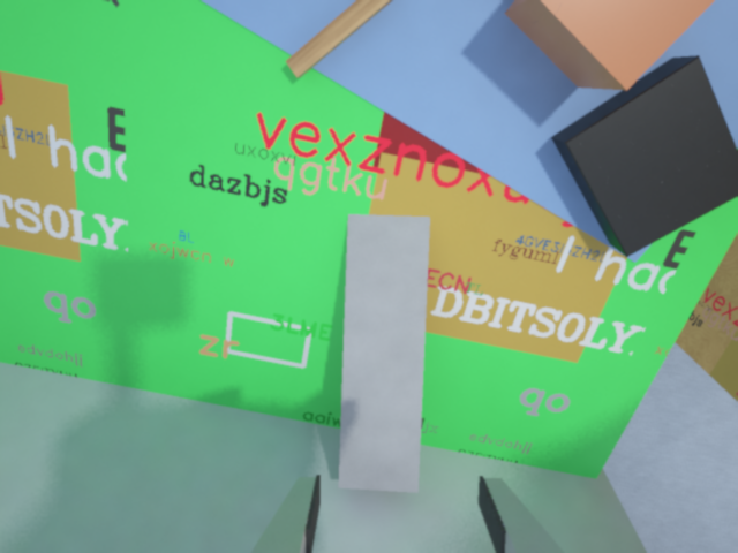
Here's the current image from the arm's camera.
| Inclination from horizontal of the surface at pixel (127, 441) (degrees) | 90° |
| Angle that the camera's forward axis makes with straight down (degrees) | 24° |
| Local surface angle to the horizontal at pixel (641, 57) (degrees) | 0° |
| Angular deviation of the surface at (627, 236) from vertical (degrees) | 90° |
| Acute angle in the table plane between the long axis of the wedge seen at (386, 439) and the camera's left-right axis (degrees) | 89° |
